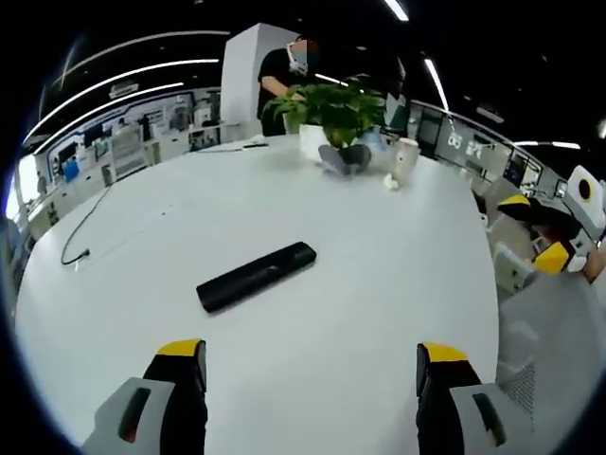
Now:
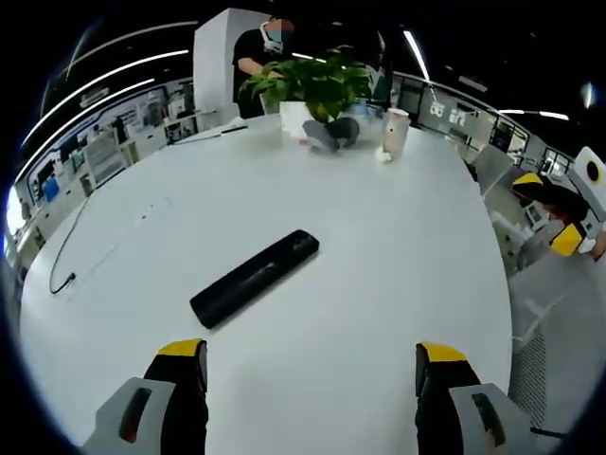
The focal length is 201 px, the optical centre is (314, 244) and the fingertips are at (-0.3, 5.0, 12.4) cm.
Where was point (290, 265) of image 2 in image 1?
[289, 269]
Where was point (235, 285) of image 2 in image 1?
[238, 280]
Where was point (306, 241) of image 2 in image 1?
[306, 251]
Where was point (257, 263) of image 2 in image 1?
[261, 264]
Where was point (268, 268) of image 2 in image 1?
[269, 270]
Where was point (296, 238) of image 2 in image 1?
[298, 248]
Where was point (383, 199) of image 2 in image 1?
[384, 222]
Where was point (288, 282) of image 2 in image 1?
[286, 283]
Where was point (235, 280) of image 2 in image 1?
[239, 275]
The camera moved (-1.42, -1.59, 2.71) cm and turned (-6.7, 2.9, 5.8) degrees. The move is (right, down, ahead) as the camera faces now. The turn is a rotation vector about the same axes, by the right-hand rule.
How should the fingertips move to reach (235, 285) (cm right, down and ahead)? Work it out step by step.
Same point in image 1: (238, 280)
Lens distortion: small
Without the rotation = (238, 280) rotated by (6.7, -2.9, -5.8) degrees = (230, 265)
Parallax in y = 265 - 285 = -20 px
Pixels from centre = 265 - 244 = 21 px
Depth = (focal length * move down - pixels from centre * move ahead) / parallax = (201 * (-1.59) - 21 * 2.71) / (-20) = (-319.59 - 56.91) / (-20) = -376.5 / (-20) = 18.8 cm
Right of the camera ~ -8.0 cm
Down from the camera ~ 4.1 cm
From the fingertips = (right, down, depth) - fingertips = (-8.0, 4.1, 18.8) - (-0.3, 5.0, 12.4) = (-7.7, -0.9, 6.4) cm
Is that point where the fingertips would close? no
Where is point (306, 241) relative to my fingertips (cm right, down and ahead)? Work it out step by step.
Same point in image 1: (306, 251)
Lens distortion: small
Without the rotation = (306, 251) rotated by (6.7, -2.9, -5.8) degrees = (295, 229)
Parallax in y = 229 - 241 = -12 px
Pixels from centre = 229 - 244 = -15 px
Depth = (focal length * move down - pixels from centre * move ahead) / parallax = (201 * (-1.59) - (-15) * 2.71) / (-12) = (-319.59 - (-40.65)) / (-12) = -278.94 / (-12) = 23.2 cm
Right of the camera = (x - centre x) * depth / focal length = (306 - 314) * 23.2 / 201 = -0.9 cm
Down from the camera = (y - centre y) * depth / focal length = (241 - 244) * 23.2 / 201 = -0.3 cm
From the fingertips = (right, down, depth) - fingertips = (-0.9, -0.3, 23.2) - (-0.3, 5.0, 12.4) = (-0.6, -5.3, 10.8) cm
Is that point where the fingertips would close? no
